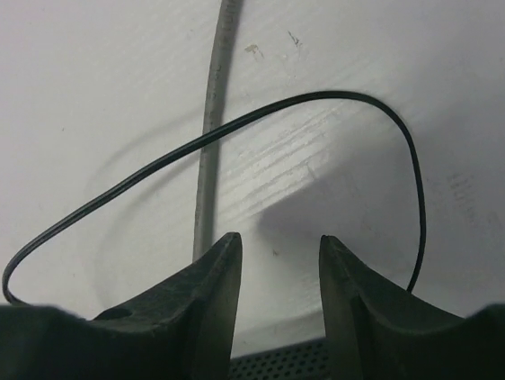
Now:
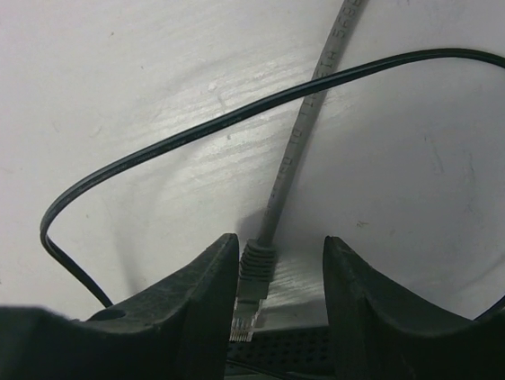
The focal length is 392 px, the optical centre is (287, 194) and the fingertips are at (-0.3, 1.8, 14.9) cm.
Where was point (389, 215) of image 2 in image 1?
[297, 241]
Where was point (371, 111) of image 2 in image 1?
[258, 153]
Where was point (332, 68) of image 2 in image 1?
[216, 124]
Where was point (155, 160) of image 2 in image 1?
[110, 220]
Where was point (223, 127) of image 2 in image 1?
[151, 173]
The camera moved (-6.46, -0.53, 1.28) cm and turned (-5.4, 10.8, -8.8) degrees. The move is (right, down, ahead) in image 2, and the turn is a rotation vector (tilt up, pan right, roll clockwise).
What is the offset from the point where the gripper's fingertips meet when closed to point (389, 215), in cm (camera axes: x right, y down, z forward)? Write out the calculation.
Same point in image 1: (297, 241)
Lens distortion: small
Without the rotation = (297, 241) rotated by (5.4, -10.8, 8.8) degrees = (218, 200)
Shift in x = 218 − 389 = -171 px
Pixels from centre = 218 − 287 = -69 px
Depth = (focal length × move right − pixels from centre × move ahead) ÷ shift = (392 × (-6.46) − (-69) × 1.28) ÷ (-171) = (-2532.32 − (-88.32)) ÷ (-171) = -2444 ÷ (-171) = 14.3 cm
Right of the camera = (x − centre x) × depth ÷ focal length = (389 − 287) × 14.3 ÷ 392 = 3.7 cm
Down from the camera = (y − centre y) × depth ÷ focal length = (215 − 194) × 14.3 ÷ 392 = 0.8 cm
Offset = (right, down, depth) − fingertips = (3.7, 0.8, 14.3) − (-0.3, 1.8, 14.9) = (4.0, -1.0, -0.6) cm
Between the fingers? maybe
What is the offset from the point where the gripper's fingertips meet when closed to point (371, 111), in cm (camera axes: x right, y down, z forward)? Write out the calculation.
Same point in image 1: (258, 153)
Lens distortion: small
Without the rotation = (258, 153) rotated by (5.4, -10.8, 8.8) degrees = (191, 103)
Shift in x = 191 − 371 = -180 px
Pixels from centre = 191 − 287 = -96 px
Depth = (focal length × move right − pixels from centre × move ahead) ÷ shift = (392 × (-6.46) − (-96) × 1.28) ÷ (-180) = (-2532.32 − (-122.88)) ÷ (-180) = -2409.44 ÷ (-180) = 13.4 cm
Right of the camera = (x − centre x) × depth ÷ focal length = (371 − 287) × 13.4 ÷ 392 = 2.9 cm
Down from the camera = (y − centre y) × depth ÷ focal length = (111 − 194) × 13.4 ÷ 392 = -2.8 cm
Offset = (right, down, depth) − fingertips = (2.9, -2.8, 13.4) − (-0.3, 1.8, 14.9) = (3.2, -4.6, -1.5) cm
Between the fingers? no
